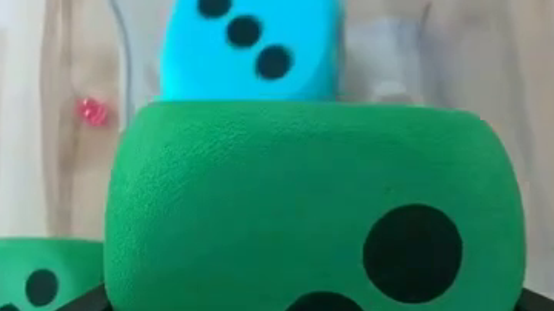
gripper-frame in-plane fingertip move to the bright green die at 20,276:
left 12.0 centimetres, down 5.1 centimetres
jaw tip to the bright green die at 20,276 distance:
16.5 centimetres
